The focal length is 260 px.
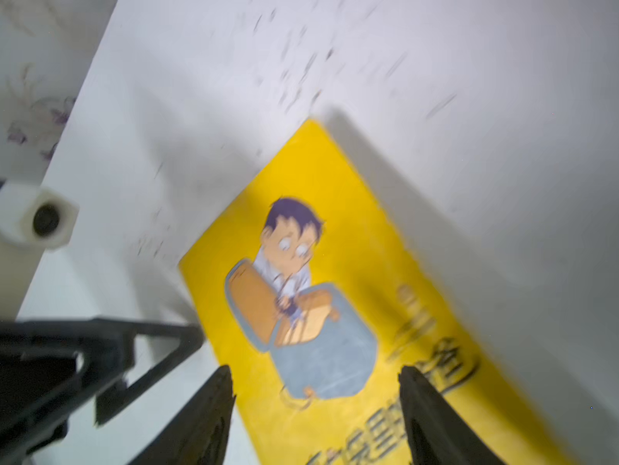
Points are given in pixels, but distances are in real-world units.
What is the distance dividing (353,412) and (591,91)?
179 millimetres

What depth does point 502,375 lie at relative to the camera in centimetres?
11.8

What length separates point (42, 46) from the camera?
0.32 meters

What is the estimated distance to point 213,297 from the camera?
0.18m

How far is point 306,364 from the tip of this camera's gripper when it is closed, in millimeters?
52

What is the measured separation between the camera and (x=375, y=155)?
15.4 centimetres

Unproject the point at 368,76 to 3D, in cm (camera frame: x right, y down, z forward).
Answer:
(3.6, -9.0, 16.0)

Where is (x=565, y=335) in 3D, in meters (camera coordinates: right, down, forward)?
(0.112, 0.042, 0.113)

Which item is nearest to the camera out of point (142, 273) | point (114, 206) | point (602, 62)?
point (602, 62)

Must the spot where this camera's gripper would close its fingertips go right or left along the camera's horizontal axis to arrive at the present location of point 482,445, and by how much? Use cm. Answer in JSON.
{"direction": "right", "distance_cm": 4.0}

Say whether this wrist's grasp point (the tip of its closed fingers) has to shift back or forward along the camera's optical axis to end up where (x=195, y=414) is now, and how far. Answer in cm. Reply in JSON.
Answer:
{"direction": "back", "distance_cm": 2.4}

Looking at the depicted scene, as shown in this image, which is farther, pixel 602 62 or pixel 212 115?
pixel 212 115

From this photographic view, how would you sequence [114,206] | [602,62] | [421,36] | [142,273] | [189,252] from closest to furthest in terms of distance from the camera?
[602,62] → [421,36] → [189,252] → [142,273] → [114,206]

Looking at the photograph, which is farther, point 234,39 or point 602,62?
point 234,39

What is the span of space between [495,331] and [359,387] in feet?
0.23

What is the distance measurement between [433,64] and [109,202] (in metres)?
0.31

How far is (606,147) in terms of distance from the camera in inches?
4.42

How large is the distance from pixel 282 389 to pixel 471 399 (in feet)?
0.31

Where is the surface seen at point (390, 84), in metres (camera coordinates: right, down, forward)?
(0.048, -0.082, 0.154)

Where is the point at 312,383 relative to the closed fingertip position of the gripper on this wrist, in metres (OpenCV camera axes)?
(0.001, 0.027, 0.047)

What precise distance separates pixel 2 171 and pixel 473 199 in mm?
540

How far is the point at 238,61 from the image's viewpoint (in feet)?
0.68

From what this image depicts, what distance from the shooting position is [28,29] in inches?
12.12

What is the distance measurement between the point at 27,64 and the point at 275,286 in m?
0.43

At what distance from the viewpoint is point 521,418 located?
0.11 meters

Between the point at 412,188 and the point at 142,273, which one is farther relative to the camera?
the point at 142,273

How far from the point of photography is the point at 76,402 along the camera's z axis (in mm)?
131
